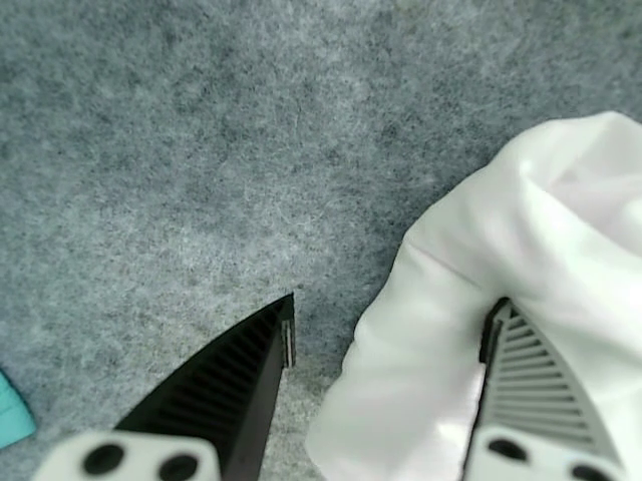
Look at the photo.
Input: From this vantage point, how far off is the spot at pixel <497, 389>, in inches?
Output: roughly 3.5 in
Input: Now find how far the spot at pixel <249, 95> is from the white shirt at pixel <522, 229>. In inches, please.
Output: roughly 3.2 in
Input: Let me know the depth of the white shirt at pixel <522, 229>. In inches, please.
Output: roughly 4.6 in
